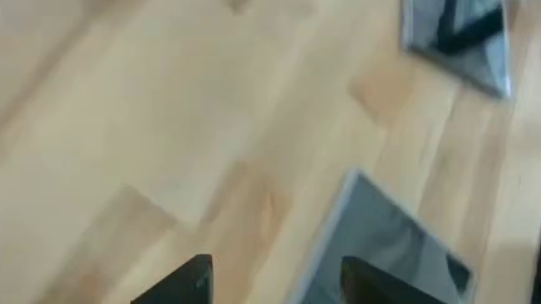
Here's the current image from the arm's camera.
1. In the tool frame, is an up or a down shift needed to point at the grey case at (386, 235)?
down
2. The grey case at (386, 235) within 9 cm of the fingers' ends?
no
